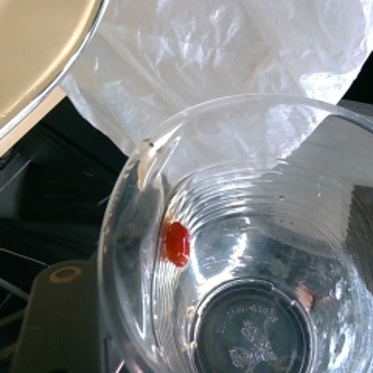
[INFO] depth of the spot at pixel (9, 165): 6.7 feet
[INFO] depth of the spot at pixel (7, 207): 6.8 feet
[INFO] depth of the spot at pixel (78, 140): 5.8 feet
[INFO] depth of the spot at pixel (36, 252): 5.8 feet
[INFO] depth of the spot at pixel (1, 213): 6.8 feet
